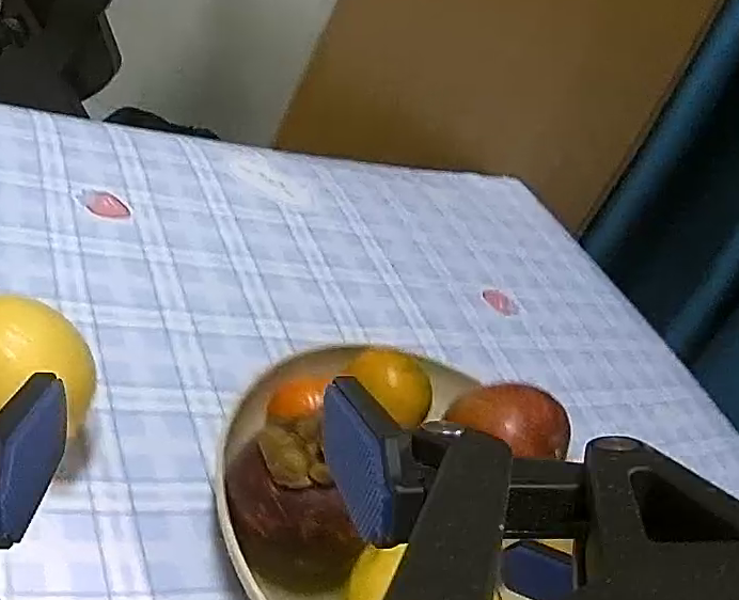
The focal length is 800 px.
farther object (the spot at x=229, y=204 | the spot at x=616, y=476): spot at x=229, y=204
nearer item, the spot at x=712, y=508 vs the spot at x=516, y=85: spot at x=712, y=508
camera range to the spot at x=563, y=196 (inches): 30.6
the spot at x=184, y=516 distance to camera (inches): 11.6
the spot at x=628, y=404 camera distance (inches): 20.6
